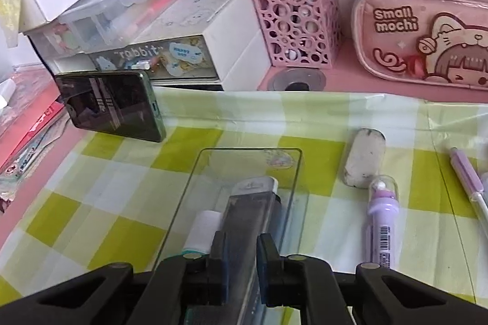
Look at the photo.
How far away does the pink pen holder located at (297, 20) sit from the point where this was shot? (in centimetres)
30.7
Estimate the eraser located at (364, 156)'s real width, not how big it looks in the image. (in centimetres)
2.5
